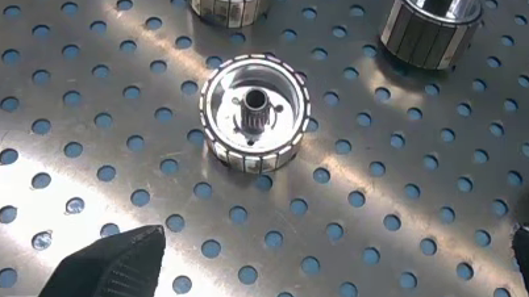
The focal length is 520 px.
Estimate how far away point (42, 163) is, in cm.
18.9
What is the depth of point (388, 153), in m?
0.213
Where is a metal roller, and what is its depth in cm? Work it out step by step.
Location: (434, 17)
Edge pixels: (393, 7), (472, 36)
Apparent size = sqrt((472 - 393)^2 + (36 - 7)^2) = 84 px
True size ≈ 3.5 cm
Depth = focal length * true size / apparent size = 520 * 3.5 / 84 = 21.7 cm
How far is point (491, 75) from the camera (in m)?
0.237
